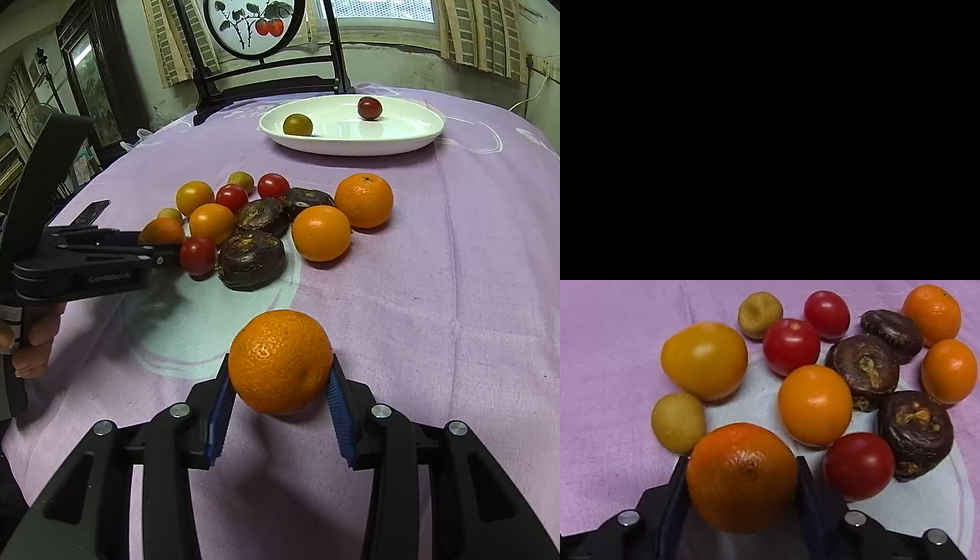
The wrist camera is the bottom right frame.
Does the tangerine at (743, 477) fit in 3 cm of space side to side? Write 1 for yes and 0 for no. 0
